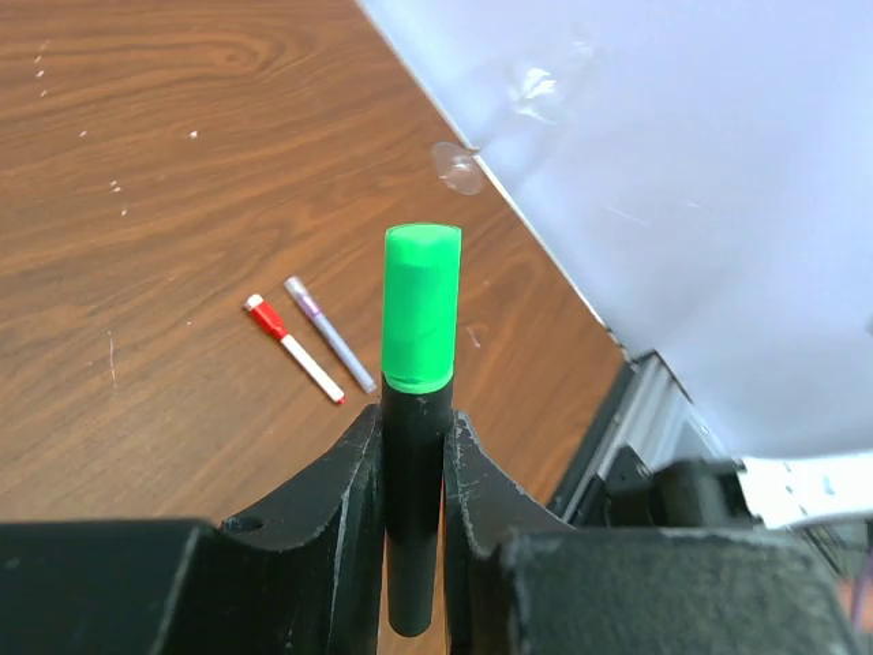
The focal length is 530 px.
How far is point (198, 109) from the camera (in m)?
0.478
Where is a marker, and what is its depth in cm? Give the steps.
Pixel: (262, 313)
Edge pixels: (248, 298), (344, 397)
Size in pixels = sqrt((344 - 248)^2 + (397 - 298)^2) = 138 px
Real size: about 11.0 cm
Distance = focal length * real size / size in pixels = 530 * 11.0 / 138 = 42.2 cm
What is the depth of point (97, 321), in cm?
35.6
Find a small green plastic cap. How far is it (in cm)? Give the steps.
Pixel: (423, 251)
Edge pixels: (414, 393), (424, 224)
Size in pixels = sqrt((424 - 414)^2 + (393 - 224)^2) = 169 px
Real size: about 3.6 cm
Distance = focal length * real size / size in pixels = 530 * 3.6 / 169 = 11.3 cm
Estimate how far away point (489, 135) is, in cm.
77.3
